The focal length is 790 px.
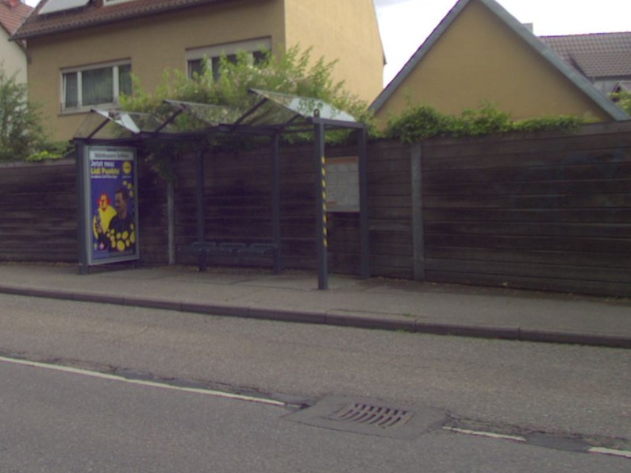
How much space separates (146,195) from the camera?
14.5 meters

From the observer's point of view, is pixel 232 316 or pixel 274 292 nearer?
pixel 232 316

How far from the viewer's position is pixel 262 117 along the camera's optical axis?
1227 centimetres

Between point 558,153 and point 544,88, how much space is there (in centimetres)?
1017

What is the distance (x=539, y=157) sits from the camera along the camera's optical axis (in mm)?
10685

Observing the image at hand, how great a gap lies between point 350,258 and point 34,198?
256 inches

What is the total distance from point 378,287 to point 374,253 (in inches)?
39.1

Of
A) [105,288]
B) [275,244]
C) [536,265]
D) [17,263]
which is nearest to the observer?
[536,265]

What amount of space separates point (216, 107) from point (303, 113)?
1.74 m

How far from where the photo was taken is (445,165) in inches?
455

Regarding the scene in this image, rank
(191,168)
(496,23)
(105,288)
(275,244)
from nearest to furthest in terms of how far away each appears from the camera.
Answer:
(105,288) → (275,244) → (191,168) → (496,23)

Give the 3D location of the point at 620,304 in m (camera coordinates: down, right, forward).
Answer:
(0.71, 3.30, 10.00)

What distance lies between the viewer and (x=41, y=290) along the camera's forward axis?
11646mm

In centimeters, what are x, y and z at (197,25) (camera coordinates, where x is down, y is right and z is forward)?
(-592, -336, 2256)

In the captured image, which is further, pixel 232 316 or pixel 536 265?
pixel 536 265

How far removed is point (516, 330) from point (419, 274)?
3.38 metres

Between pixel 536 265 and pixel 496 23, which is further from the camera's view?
pixel 496 23

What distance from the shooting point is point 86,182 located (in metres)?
13.0

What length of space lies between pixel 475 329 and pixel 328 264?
283 centimetres

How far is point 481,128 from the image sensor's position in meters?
11.0

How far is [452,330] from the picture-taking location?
28.8ft

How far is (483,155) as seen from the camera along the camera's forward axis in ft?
36.7

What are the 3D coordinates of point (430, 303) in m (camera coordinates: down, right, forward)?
(0.77, 1.31, 10.16)
